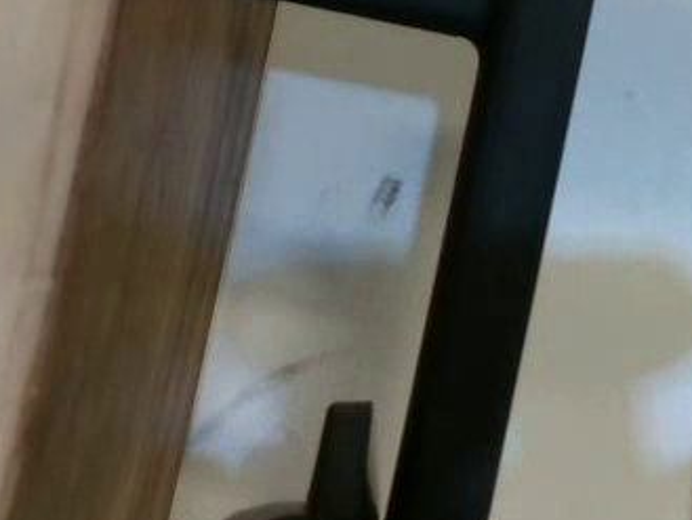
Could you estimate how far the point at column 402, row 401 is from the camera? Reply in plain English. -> In camera coordinates, the point at column 402, row 401 has a depth of 25.2 cm.
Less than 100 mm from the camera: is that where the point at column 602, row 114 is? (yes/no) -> No.
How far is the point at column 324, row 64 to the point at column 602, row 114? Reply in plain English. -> The estimated distance from the point at column 602, row 114 to the point at column 324, row 64 is 5.7 cm.
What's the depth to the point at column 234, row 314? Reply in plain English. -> The estimated depth of the point at column 234, row 314 from the camera is 25.6 cm.
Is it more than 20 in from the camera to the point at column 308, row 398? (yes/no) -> No.
